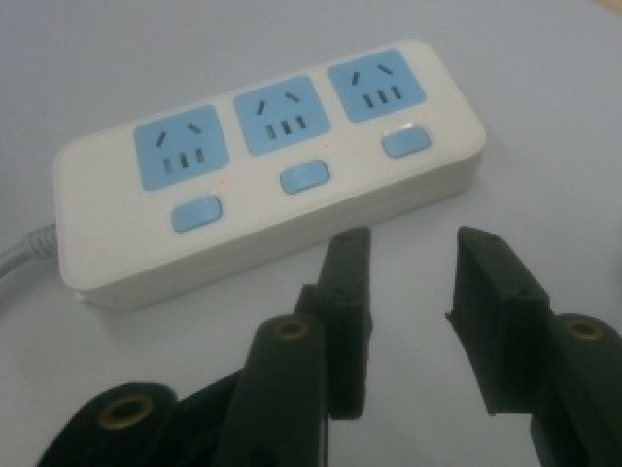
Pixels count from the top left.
A gripper closing on the power strip seen at [208, 187] needs an opening of about seventy-one millimetres.
The power strip seen at [208, 187] lies at roughly one hundred sixty millimetres from the camera.
A ruler laid along the power strip seen at [208, 187] would read about one hundred sixty-four millimetres.
